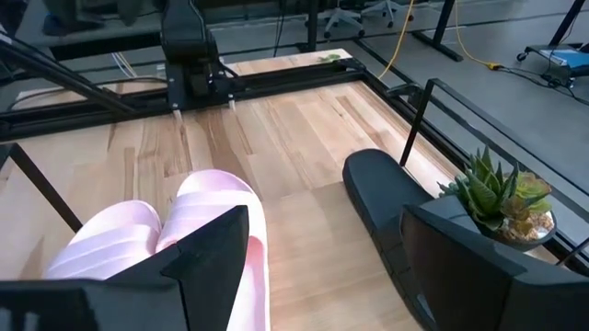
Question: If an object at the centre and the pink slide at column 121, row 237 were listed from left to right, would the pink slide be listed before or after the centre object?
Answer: before

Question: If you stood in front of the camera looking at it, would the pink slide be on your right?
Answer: yes

